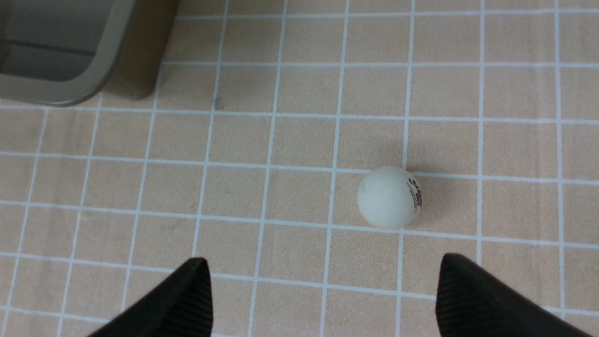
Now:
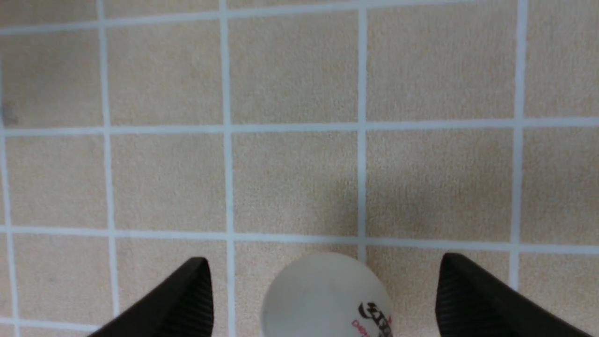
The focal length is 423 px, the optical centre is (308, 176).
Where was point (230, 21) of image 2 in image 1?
[345, 68]
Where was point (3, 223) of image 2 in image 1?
[203, 160]
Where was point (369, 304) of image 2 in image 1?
[413, 180]
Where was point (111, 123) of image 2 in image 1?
[277, 111]
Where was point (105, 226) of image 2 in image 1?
[265, 163]
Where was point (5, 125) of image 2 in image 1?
[216, 109]
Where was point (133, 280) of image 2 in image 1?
[276, 192]
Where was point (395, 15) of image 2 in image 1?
[425, 70]
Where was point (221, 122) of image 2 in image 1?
[335, 113]
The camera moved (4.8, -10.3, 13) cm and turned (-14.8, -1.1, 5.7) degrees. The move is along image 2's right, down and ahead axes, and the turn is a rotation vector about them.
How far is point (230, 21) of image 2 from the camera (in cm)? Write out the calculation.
Match in image 1: (345, 68)
Lens distortion: small
With the camera's turn undone = (345, 68) rotated by (14.8, 1.1, -5.7) degrees = (340, -64)
Shift in x = 340 − 230 = 110 px
Pixels from centre = 340 − 308 = 32 px
Depth = (focal length × move right − pixels from centre × move ahead) / shift = (423 × 4.8 − 32 × 13) / 110 = (2030.4 − 416) / 110 = 1614.4 / 110 = 14.7 cm
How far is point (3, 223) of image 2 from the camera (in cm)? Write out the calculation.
Match in image 1: (203, 160)
Lens distortion: small
With the camera's turn undone = (203, 160) rotated by (14.8, 1.1, -5.7) degrees = (201, 58)
Shift in x = 201 − 3 = 198 px
Pixels from centre = 201 − 308 = -107 px
Depth = (focal length × move right − pixels from centre × move ahead) / shift = (423 × 4.8 − (-107) × 13) / 198 = (2030.4 − (-1391)) / 198 = 3421.4 / 198 = 17.3 cm
